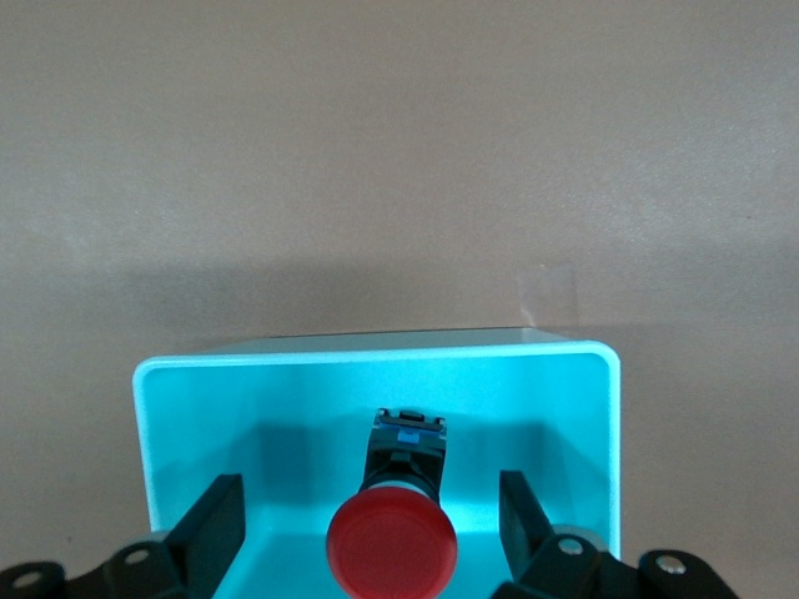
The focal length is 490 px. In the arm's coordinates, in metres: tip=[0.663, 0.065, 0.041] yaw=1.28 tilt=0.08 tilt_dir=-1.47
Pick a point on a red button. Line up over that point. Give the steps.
Red button: pixel (392, 545)
Going straight down, the gripper lands at: (373, 487)
Gap right in the picture ≈ 0.010 m
Gap up in the picture ≈ -0.004 m
Picture right, in the arm's axes = (cos(yaw), sin(yaw)) = (cos(1.28), sin(1.28)) = (0.287, 0.958)
Picture up, in the arm's axes = (-sin(yaw), cos(yaw)) = (-0.958, 0.287)
Move = gap right · picture right + gap up · picture up = 0.010 · (0.287, 0.958) + (-0.004) · (-0.958, 0.287) = (0.007, 0.008) m
Target = tip + move = (0.663, 0.065) + (0.007, 0.008) = (0.670, 0.073) m
Length of the move = √(0.007² + 0.008²) = 0.011 m
Lined up before moving (within 0.02 m)? 0.011 < 0.02, so yes
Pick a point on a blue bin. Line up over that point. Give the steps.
Blue bin: pixel (272, 411)
Going straight down, the gripper lands at: (373, 487)
Gap right in the picture ≈ -0.053 m
Gap up in the picture ≈ 0.008 m
Picture right, in the arm's axes = (cos(yaw), sin(yaw)) = (cos(1.28), sin(1.28)) = (0.287, 0.958)
Picture up, in the arm's axes = (-sin(yaw), cos(yaw)) = (-0.958, 0.287)
Move = gap right · picture right + gap up · picture up = -0.053 · (0.287, 0.958) + 0.008 · (-0.958, 0.287) = (-0.023, -0.048) m
Target = tip + move = (0.663, 0.065) + (-0.023, -0.048) = (0.640, 0.017) m
Length of the move = √((-0.023)² + (-0.048)²) = 0.053 m
Lined up before moving (within 0.02 m)? 0.053 ≥ 0.02, so no
